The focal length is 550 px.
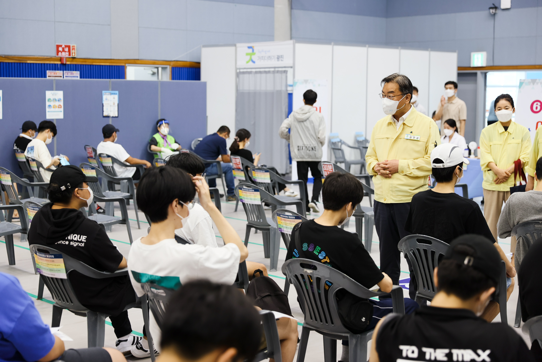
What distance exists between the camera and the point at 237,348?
1.07 meters

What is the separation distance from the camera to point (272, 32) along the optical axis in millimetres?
13820

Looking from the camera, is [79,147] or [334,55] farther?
[334,55]

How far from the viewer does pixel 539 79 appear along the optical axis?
568 centimetres

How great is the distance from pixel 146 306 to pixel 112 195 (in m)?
3.74

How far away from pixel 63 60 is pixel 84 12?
1.12 meters

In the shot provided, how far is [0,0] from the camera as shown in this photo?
1050 centimetres

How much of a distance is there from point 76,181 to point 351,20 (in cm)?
1295

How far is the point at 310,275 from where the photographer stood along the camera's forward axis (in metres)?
2.52

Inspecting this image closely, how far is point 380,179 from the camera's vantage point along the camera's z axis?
12.3ft

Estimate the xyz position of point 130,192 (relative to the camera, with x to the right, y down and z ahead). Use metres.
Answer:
(-1.74, 0.15, 6.84)

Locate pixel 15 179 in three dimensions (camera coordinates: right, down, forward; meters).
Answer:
(-2.72, -0.01, 5.86)

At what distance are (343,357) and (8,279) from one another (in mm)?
1696

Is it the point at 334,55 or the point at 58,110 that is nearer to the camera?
the point at 58,110

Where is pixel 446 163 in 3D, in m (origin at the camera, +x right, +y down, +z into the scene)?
(0.95, -0.09, 2.99)

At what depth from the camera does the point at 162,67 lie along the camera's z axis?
12.5 m

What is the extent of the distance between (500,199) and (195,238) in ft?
10.8

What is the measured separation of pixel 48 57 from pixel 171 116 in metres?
3.33

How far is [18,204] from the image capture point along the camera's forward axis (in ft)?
16.7

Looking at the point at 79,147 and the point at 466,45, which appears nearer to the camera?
the point at 79,147

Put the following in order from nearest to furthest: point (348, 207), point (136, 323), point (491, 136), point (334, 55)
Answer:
point (348, 207), point (136, 323), point (491, 136), point (334, 55)

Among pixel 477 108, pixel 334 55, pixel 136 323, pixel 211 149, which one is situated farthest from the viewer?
pixel 477 108

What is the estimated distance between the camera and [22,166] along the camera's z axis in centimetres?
766
